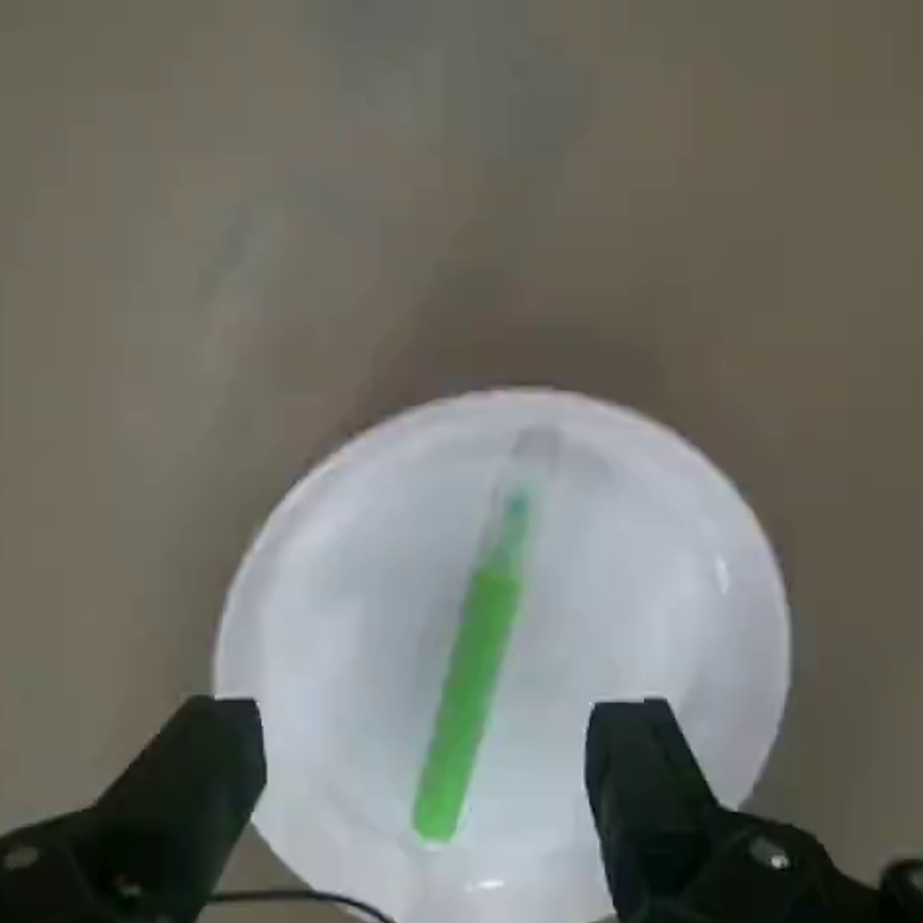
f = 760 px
the green marker at column 475, row 683 length estimate:
12.5 cm.
the green marker at column 475, row 683 est. width:
1.7 cm.
distance camera to the white plate at column 687, row 566:
24.5 cm.
the green marker at column 475, row 683 depth (from camera):
24.8 cm.
